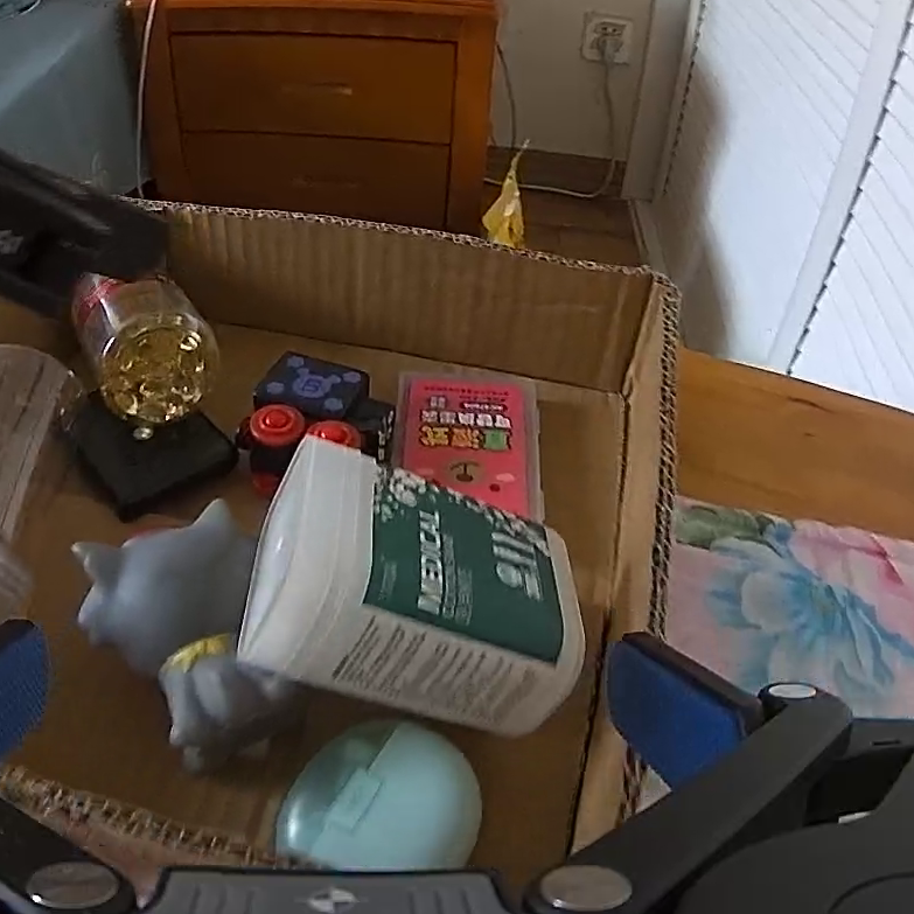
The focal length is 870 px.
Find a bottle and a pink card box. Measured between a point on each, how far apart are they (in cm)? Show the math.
Bottle: at (147, 346), depth ≈ 30.2 cm
Pink card box: at (472, 439), depth ≈ 31.8 cm
Offset in the image plane ≈ 12.1 cm
Depth offset = 31.8 - 30.2 = 1.6 cm
Straight-line distance = √(offset in the image plane² + depth offset²) = √(12.1² + 1.6²) = 12.2 cm
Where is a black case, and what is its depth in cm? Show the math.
Position in the image: (154, 455)
Opposite edges: (85, 470), (200, 412)
Span in pixels = √((200 - 85)² + (470 - 412)²) = 129 px
Real span ≈ 4.9 cm
Depth = focal length × real span / span in pixels = 870 × 4.9 / 129 = 33.0 cm
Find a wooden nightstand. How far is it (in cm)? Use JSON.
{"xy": [326, 76], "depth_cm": 105.0}
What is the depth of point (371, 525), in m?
0.22
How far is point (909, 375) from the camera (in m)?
0.51
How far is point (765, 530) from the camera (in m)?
0.31
